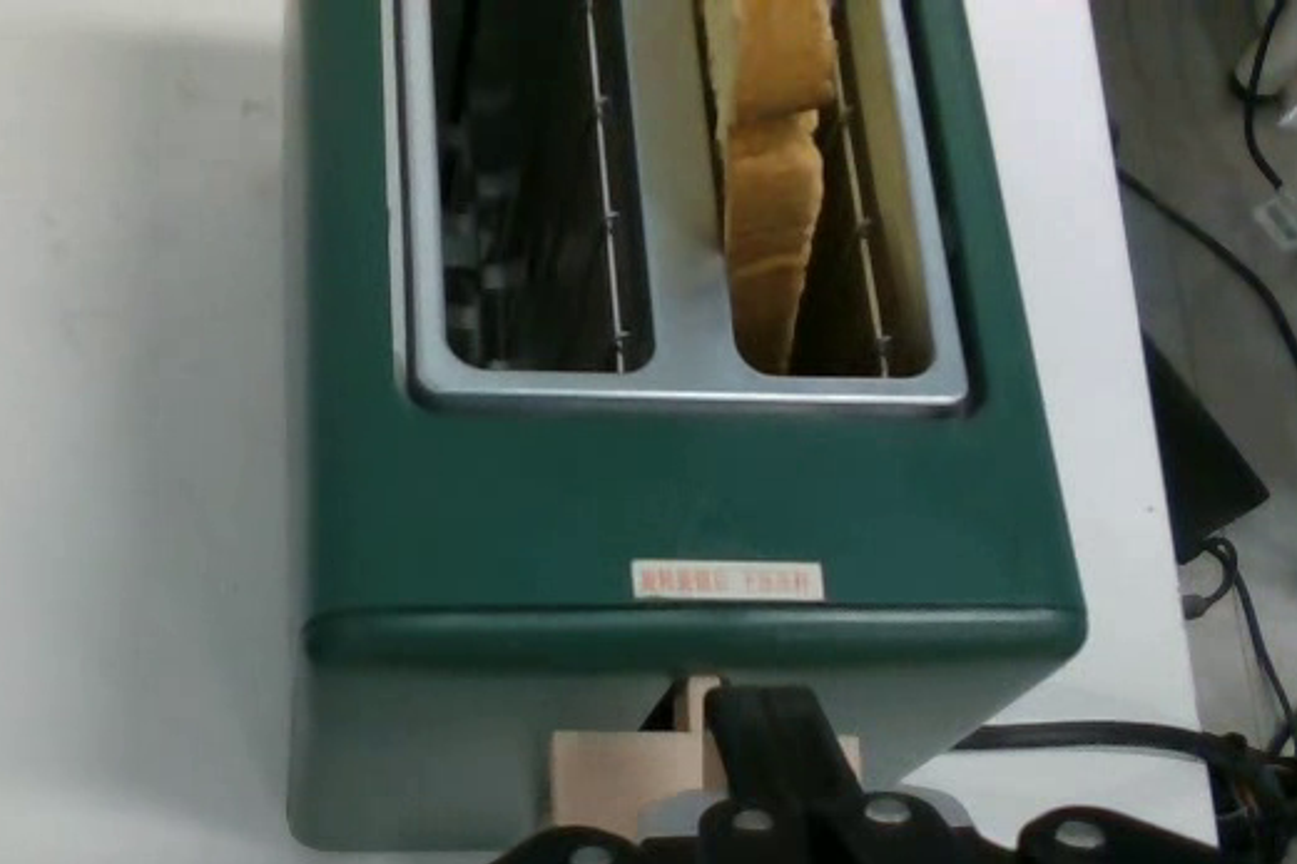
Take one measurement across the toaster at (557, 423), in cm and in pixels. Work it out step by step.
Physical size: about 12.0 cm
Edges: (295, 425), (1044, 420)
Size in the image = sqrt((1044 - 295)^2 + (425 - 420)^2) = 749 px
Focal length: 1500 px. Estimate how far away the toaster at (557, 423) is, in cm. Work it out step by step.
Distance from the camera = focal length * physical size / size in the image = 1500 * 12.0 / 749 = 24.0 cm
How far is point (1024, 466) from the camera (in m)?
0.240
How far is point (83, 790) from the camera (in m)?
0.356
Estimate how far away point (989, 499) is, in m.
0.236
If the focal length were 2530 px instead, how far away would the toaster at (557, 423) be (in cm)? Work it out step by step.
Distance from the camera = focal length * physical size / size in the image = 2530 * 12.0 / 749 = 40.5 cm
